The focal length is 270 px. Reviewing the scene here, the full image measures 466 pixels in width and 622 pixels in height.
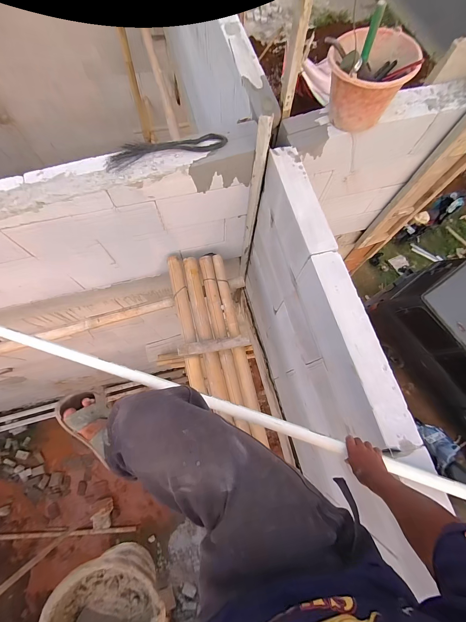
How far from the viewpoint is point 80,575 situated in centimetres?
58.7

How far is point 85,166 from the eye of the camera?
3.371 feet

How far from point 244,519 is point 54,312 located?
6.510 feet

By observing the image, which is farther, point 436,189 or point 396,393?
point 436,189

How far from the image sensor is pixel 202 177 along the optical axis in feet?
3.51

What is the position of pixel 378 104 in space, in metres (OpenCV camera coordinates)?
(0.492, -0.696, 0.912)

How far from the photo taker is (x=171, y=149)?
3.362 ft

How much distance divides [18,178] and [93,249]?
384 millimetres

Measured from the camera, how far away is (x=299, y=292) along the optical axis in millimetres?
1059

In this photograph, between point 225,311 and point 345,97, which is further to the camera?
point 225,311

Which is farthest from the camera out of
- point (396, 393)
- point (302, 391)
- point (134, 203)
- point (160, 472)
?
point (302, 391)

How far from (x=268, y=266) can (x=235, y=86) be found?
837 millimetres

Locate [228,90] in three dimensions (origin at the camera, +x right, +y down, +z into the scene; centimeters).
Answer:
(-2.2, -112.2, 137.2)

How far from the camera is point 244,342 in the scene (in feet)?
4.39

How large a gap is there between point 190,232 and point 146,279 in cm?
57.5

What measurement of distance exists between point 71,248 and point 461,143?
1.91 meters

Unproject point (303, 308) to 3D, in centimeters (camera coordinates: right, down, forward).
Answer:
(27.8, -0.8, 106.4)

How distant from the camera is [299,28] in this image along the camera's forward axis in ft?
2.70

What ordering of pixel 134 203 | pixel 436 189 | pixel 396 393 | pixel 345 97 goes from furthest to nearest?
1. pixel 436 189
2. pixel 134 203
3. pixel 345 97
4. pixel 396 393

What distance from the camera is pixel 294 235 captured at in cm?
97.7

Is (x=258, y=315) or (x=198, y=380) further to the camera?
(x=258, y=315)

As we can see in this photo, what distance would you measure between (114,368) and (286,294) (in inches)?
30.60

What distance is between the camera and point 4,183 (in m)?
1.02
